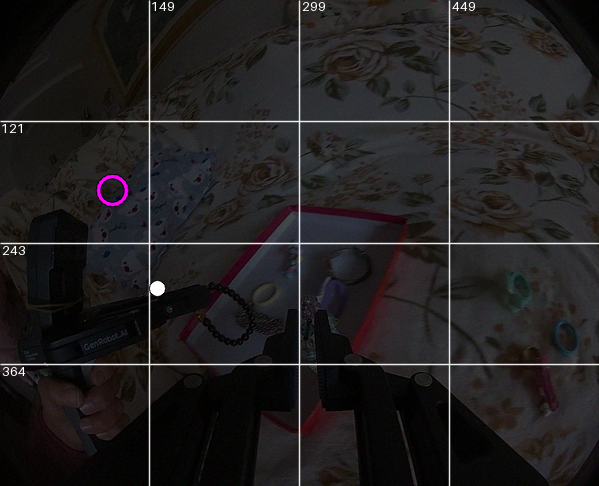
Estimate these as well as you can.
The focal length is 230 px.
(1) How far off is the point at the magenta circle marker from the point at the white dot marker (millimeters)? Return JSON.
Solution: {"value_mm": 449}
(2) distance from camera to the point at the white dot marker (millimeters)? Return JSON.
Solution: {"value_mm": 477}
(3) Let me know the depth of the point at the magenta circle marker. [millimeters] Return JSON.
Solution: {"value_mm": 571}
